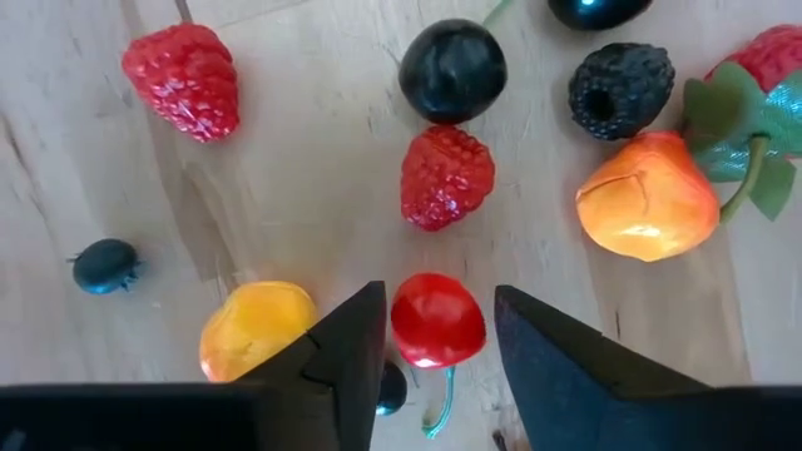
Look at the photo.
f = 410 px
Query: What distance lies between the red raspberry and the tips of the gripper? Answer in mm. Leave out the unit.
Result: 34
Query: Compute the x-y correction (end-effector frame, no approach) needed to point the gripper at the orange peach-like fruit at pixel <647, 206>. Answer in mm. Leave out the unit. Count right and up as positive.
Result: +46, +28
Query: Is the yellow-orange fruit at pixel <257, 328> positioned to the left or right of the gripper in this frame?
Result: left
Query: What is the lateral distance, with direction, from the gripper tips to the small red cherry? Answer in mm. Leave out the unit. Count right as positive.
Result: -2
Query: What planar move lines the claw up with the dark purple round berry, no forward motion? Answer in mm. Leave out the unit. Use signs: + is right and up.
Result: +1, +58
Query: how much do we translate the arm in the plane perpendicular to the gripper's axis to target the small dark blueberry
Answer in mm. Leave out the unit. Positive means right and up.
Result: -87, +11
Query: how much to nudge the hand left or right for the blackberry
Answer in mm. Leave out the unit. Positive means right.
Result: +41
